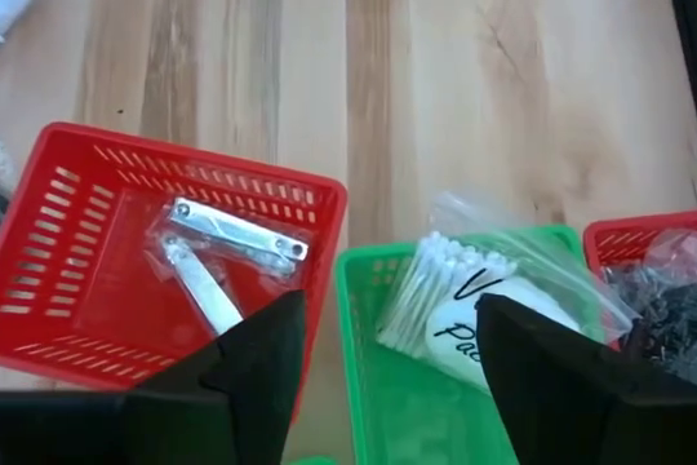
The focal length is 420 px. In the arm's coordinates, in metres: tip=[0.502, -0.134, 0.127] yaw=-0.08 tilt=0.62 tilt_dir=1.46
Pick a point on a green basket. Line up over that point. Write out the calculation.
Green basket: pixel (371, 291)
Going straight down, the gripper lands at: (367, 328)
Gap right in the picture ≈ 0.002 m
Gap up in the picture ≈ 0.018 m
Picture right, in the arm's axes = (cos(yaw), sin(yaw)) = (cos(-0.08), sin(-0.08)) = (0.997, -0.080)
Picture up, in the arm's axes = (-sin(yaw), cos(yaw)) = (0.080, 0.997)
Move = gap right · picture right + gap up · picture up = 0.002 · (0.997, -0.080) + 0.018 · (0.080, 0.997) = (0.003, 0.018) m
Goal = tip + move = (0.502, -0.134) + (0.003, 0.018) = (0.505, -0.116) m
Distance to move = √(0.003² + 0.018²) = 0.018 m
Lined up before moving (within 0.02 m)? 0.018 < 0.02, so yes
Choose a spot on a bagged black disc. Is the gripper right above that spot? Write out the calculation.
Bagged black disc: pixel (693, 317)
Going straight down, the gripper lands at: (367, 328)
Gap right in the picture ≈ 0.154 m
Gap up in the picture ≈ 0.003 m
Picture right, in the arm's axes = (cos(yaw), sin(yaw)) = (cos(-0.08), sin(-0.08)) = (0.997, -0.080)
Picture up, in the arm's axes = (-sin(yaw), cos(yaw)) = (0.080, 0.997)
Move = gap right · picture right + gap up · picture up = 0.154 · (0.997, -0.080) + 0.003 · (0.080, 0.997) = (0.154, -0.009) m
Goal = tip + move = (0.502, -0.134) + (0.154, -0.009) = (0.656, -0.143) m
Distance to move = √(0.154² + (-0.009)²) = 0.154 m
Lined up (within 0.02 m)? 0.154 ≥ 0.02, so no
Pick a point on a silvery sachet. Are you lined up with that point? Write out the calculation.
Silvery sachet: pixel (229, 233)
Going straight down, the gripper lands at: (367, 328)
Gap right in the picture ≈ -0.078 m
Gap up in the picture ≈ 0.053 m
Picture right, in the arm's axes = (cos(yaw), sin(yaw)) = (cos(-0.08), sin(-0.08)) = (0.997, -0.080)
Picture up, in the arm's axes = (-sin(yaw), cos(yaw)) = (0.080, 0.997)
Move = gap right · picture right + gap up · picture up = -0.078 · (0.997, -0.080) + 0.053 · (0.080, 0.997) = (-0.074, 0.059) m
Goal = tip + move = (0.502, -0.134) + (-0.074, 0.059) = (0.428, -0.075) m
Distance to move = √((-0.074)² + 0.059²) = 0.095 m
Lined up (within 0.02 m)? 0.095 ≥ 0.02, so no
